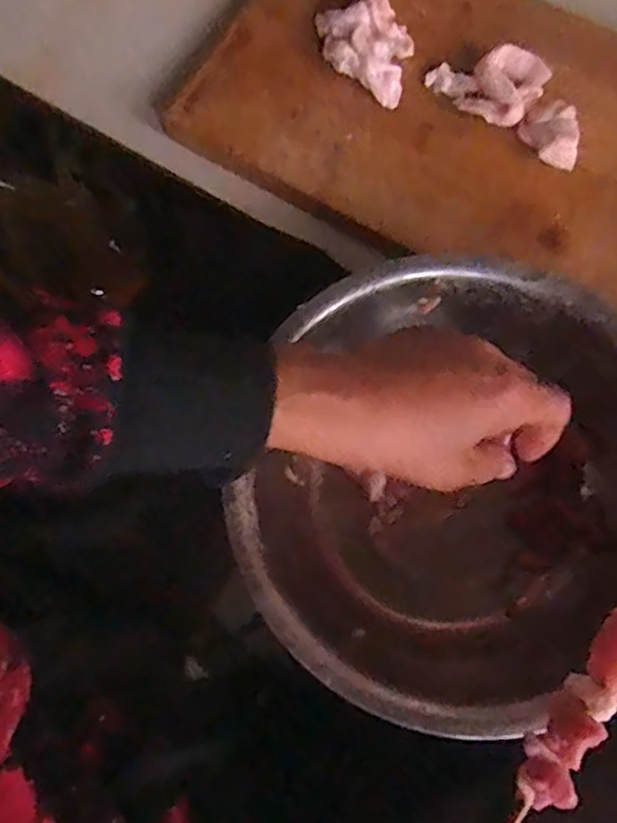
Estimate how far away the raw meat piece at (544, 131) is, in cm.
40.2
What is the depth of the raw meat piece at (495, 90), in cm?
41.4
